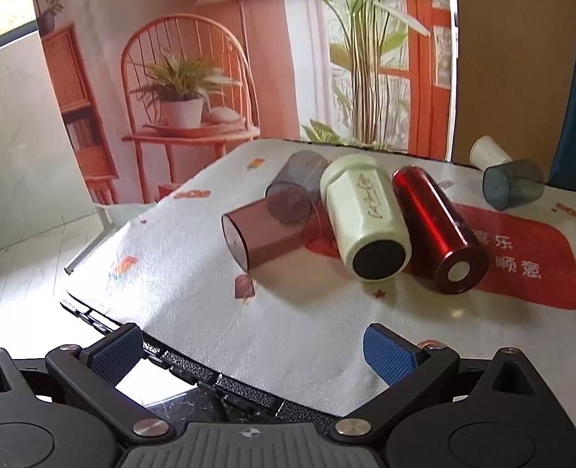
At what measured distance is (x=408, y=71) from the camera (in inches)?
27.51

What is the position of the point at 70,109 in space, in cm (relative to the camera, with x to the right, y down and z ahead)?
(-72.6, -43.4, 94.3)

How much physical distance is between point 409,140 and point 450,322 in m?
0.602

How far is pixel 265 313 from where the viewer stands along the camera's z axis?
1.072 feet

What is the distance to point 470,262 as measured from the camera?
1.006 ft

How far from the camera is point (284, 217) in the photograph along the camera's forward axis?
15.29 inches

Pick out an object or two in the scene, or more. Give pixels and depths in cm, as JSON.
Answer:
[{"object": "red metallic cup", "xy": [436, 228], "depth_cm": 33.7}, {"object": "blue-grey cup", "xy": [511, 184], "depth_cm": 41.9}, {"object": "red mat", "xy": [532, 256], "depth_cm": 36.0}, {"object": "pale green cup", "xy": [365, 214], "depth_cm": 33.1}, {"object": "white cup", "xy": [490, 152], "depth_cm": 51.3}, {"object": "brown translucent cup", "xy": [261, 235], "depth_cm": 36.4}]

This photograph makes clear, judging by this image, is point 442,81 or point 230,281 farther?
point 442,81

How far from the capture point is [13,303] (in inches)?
40.13

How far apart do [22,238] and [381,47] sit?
1.789m

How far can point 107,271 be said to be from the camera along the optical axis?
0.389 metres

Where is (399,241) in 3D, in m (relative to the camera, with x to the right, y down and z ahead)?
(0.106, 0.007, 0.315)

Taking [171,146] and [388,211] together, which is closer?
[388,211]

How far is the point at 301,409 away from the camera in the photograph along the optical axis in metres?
0.243

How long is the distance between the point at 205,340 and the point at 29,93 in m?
1.504

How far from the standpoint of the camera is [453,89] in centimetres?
69.2

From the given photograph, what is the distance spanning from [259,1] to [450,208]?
0.646 meters

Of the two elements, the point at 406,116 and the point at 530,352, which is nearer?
the point at 530,352
